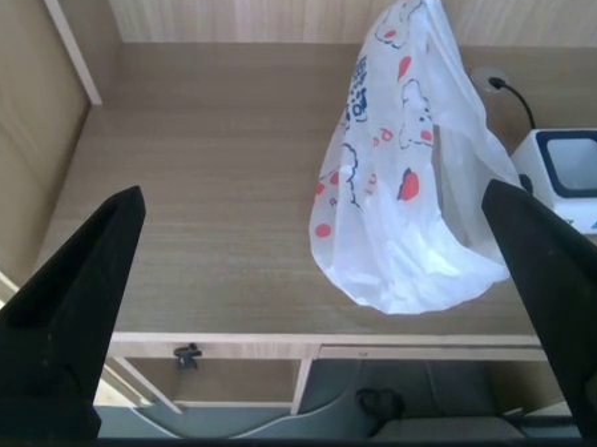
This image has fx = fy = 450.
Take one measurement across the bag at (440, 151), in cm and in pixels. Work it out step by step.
Real span: about 20.6 cm
Opposite edges: (332, 140), (507, 158)
Apparent span = sqrt((507 - 332)^2 + (158 - 140)^2) = 176 px
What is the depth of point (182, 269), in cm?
48.5
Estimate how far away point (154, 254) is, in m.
0.49
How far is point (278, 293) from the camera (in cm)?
47.1
